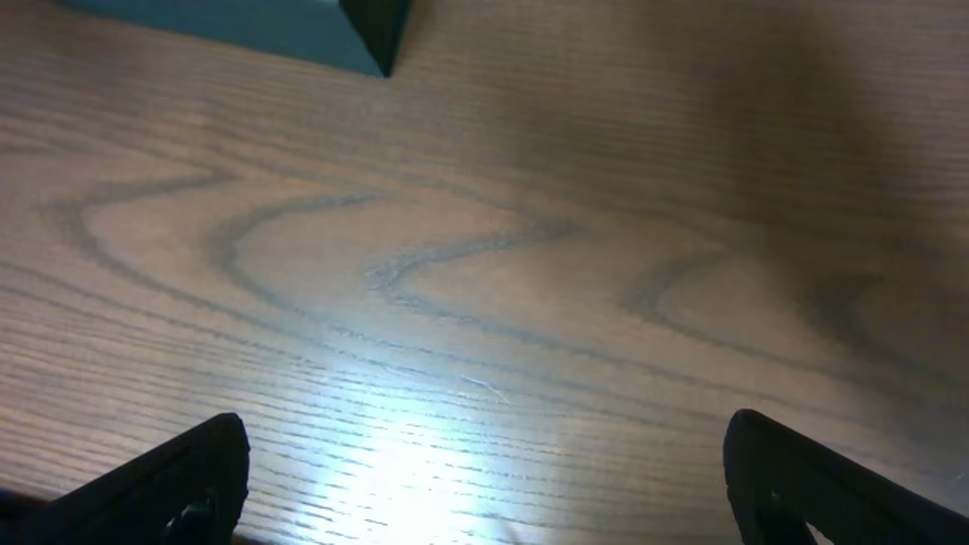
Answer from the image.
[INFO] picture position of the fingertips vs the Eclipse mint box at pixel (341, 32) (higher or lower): lower
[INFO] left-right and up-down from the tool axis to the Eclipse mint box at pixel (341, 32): 63mm left, then 77mm up
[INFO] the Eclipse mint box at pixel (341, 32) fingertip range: 198mm
